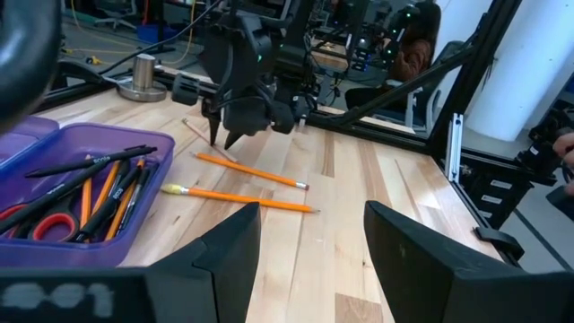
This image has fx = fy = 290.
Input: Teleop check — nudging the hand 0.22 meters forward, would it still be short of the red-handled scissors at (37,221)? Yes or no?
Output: no
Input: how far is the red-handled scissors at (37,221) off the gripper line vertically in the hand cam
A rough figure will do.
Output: down 0.09 meters
